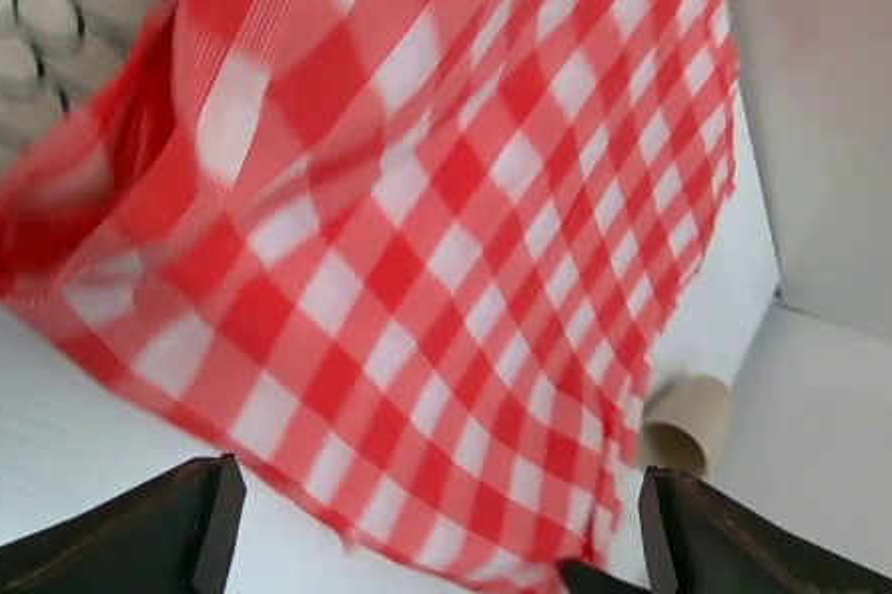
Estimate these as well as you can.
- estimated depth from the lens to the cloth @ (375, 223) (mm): 370
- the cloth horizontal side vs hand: left
